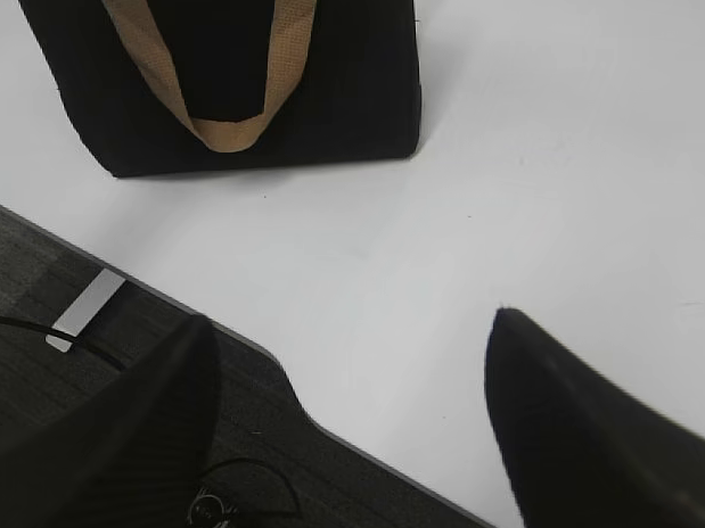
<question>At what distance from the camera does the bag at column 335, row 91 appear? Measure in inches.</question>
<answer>14.0</answer>
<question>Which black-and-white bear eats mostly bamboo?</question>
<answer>The giant panda</answer>
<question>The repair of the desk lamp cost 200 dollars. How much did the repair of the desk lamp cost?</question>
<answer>200 dollars</answer>
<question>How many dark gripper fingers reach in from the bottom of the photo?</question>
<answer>Two</answer>
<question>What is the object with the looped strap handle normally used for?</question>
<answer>It is normally used for carrying things.</answer>
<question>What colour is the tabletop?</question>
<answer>The tabletop is white.</answer>
